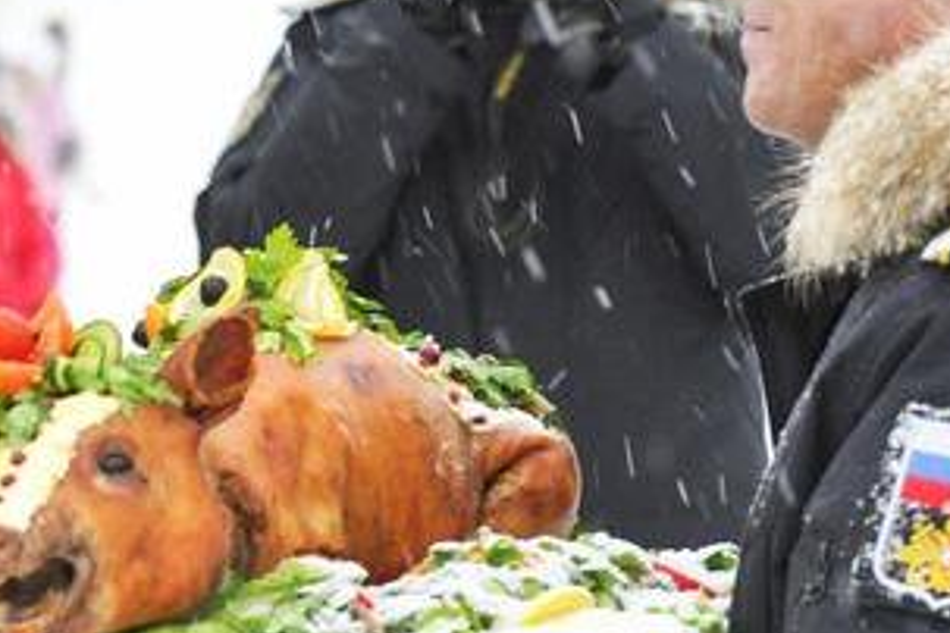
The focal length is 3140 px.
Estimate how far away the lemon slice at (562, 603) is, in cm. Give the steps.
Edge pixels: (516, 617), (594, 595)
True size ≈ 6.2 cm
Size in pixels = √((594 − 516)² + (617 − 595)²) = 81 px
Distance from the camera = focal length × true size ÷ size in pixels = 3140 × 6.2 ÷ 81 = 240.3 cm
